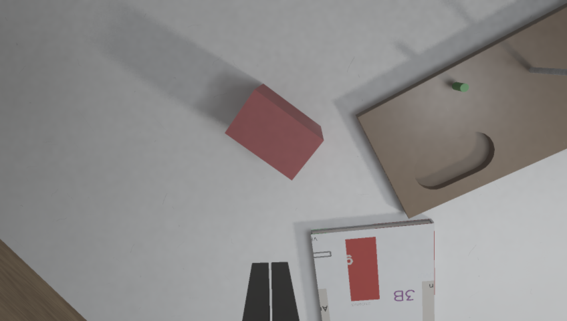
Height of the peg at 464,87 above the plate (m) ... 0.017 m
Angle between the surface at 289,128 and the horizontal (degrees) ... 0°
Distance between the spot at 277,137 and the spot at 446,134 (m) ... 0.160 m
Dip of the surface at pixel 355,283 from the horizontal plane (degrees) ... 0°
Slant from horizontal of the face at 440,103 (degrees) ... 0°
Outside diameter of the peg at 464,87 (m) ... 0.007 m
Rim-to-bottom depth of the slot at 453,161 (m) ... 0.009 m
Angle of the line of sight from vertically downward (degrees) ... 18°
